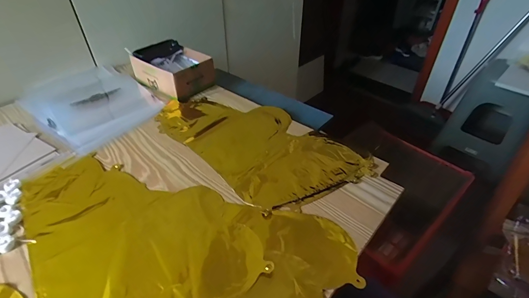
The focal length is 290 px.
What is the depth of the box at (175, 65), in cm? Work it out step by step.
Edge pixels: (124, 48), (209, 87)
Real span ≈ 23.7 cm
Apparent span = √((209 − 124)² + (87 − 48)²) = 94 px
Distance from the camera = focal length × real span ÷ apparent span = 290 × 23.7 ÷ 94 = 73.1 cm
